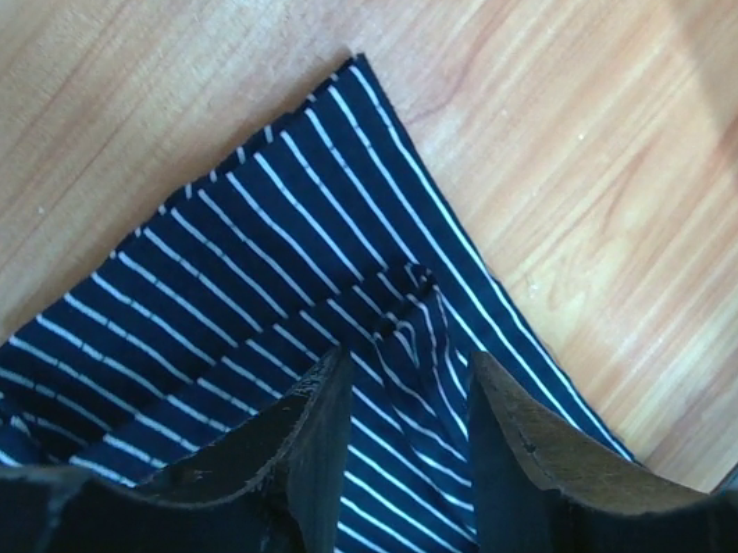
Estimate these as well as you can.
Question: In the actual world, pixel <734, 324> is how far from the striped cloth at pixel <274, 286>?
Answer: Somewhere around 18.6 centimeters.

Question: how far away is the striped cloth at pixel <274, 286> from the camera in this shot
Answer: Roughly 13.9 centimeters from the viewpoint.

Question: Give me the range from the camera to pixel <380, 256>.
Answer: Its depth is about 14.6 centimeters.

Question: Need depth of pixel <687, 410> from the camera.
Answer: Around 23.6 centimeters.

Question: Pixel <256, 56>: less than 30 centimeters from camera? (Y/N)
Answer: Y

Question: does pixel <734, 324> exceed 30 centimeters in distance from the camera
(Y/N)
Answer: N

